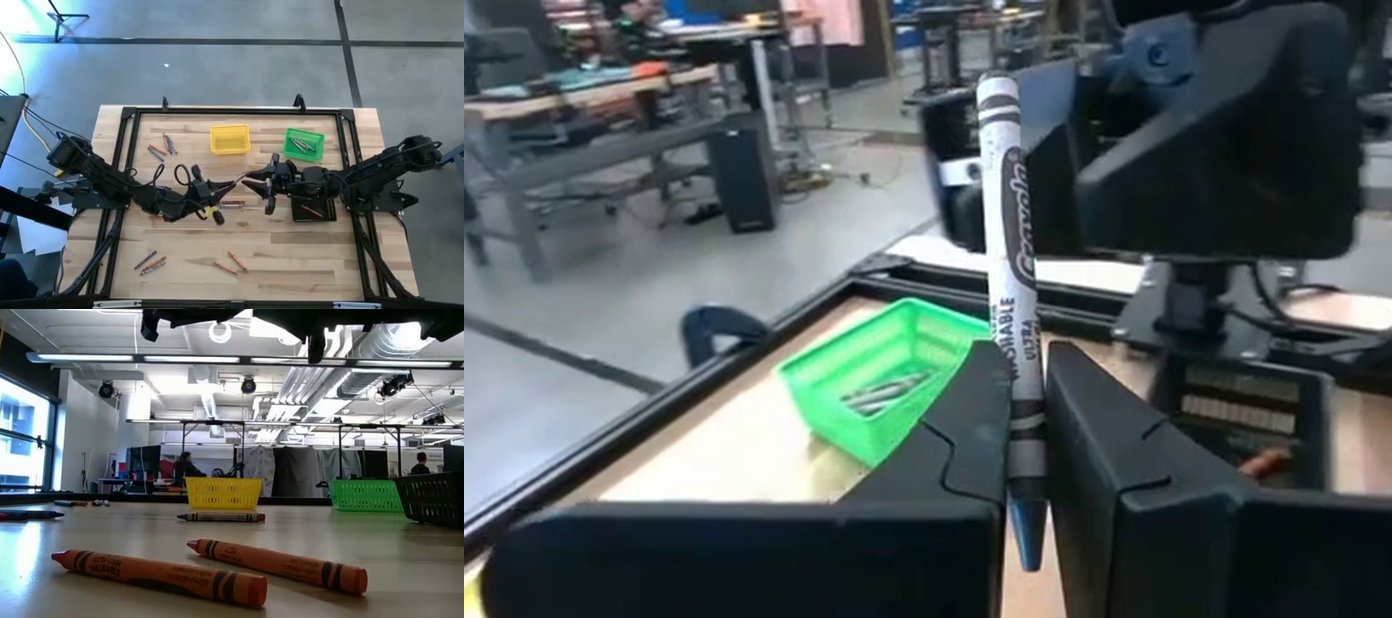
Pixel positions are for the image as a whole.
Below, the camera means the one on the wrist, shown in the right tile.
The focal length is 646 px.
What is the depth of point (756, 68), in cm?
424.1
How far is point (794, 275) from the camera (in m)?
3.04
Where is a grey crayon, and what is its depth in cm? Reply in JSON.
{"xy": [1003, 243], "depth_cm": 11.0}
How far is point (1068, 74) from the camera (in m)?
0.18
